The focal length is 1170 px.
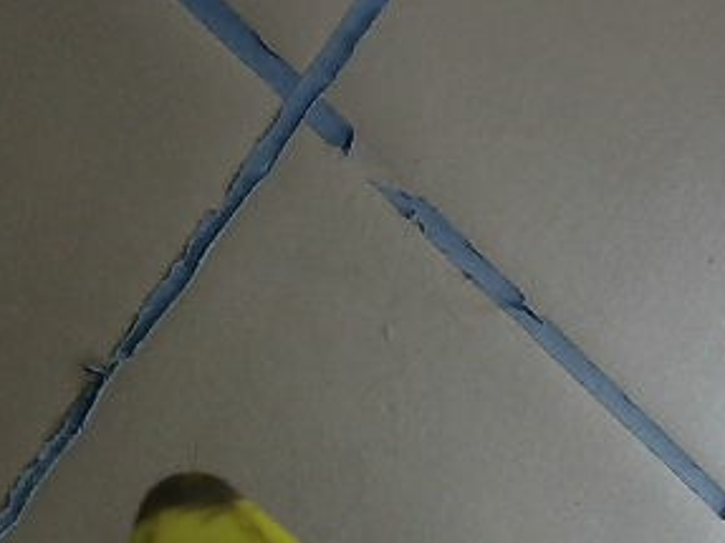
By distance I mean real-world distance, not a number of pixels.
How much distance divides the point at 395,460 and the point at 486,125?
128 millimetres

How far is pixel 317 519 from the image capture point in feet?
1.375

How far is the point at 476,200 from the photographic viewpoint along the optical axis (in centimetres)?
43.6

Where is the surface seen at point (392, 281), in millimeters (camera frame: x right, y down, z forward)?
(11, 4, 421)

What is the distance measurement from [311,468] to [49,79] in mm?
161

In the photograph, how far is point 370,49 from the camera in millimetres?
401

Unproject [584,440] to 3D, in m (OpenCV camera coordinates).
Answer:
(0.092, 0.070, 0.486)

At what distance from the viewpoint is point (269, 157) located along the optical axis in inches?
15.20

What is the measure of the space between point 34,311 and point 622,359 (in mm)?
251

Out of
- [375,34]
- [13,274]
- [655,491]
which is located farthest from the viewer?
[655,491]

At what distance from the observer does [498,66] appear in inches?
17.00

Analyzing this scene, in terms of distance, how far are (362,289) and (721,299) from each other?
0.188 m

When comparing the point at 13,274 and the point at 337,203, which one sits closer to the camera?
the point at 13,274

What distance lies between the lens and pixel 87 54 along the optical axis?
349 mm

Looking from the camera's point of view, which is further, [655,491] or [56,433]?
[655,491]

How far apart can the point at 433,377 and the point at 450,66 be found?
11.3 cm

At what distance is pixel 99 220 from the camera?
35.8 cm

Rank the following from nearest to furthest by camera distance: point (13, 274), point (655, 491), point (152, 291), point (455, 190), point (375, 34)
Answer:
point (13, 274), point (152, 291), point (375, 34), point (455, 190), point (655, 491)

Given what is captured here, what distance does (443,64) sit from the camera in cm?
41.8

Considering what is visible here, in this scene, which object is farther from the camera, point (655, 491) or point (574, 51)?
point (655, 491)

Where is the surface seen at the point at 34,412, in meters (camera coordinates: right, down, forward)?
(-0.100, 0.043, 0.355)

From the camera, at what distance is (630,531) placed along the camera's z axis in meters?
0.511

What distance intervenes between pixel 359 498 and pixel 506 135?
0.144 metres
